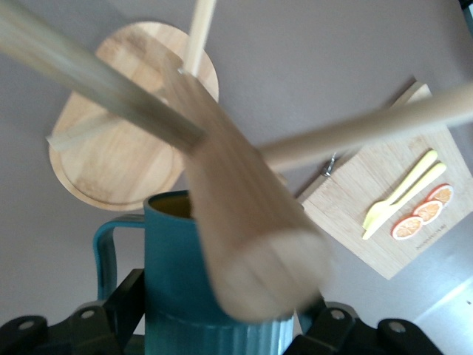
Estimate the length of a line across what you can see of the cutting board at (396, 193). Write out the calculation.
Physical size ≈ 24.0 cm
Endpoints: (338, 241), (456, 145)
Apparent size = √((456 − 338)² + (241 − 145)²) = 152 px
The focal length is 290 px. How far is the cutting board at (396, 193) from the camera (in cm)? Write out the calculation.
Distance = focal length × physical size ÷ apparent size = 290 × 24.0 ÷ 152 = 45.8 cm
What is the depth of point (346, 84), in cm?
36.3
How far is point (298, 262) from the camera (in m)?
0.058
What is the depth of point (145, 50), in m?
0.275
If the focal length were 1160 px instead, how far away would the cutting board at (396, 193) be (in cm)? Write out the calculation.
Distance = focal length × physical size ÷ apparent size = 1160 × 24.0 ÷ 152 = 183.2 cm
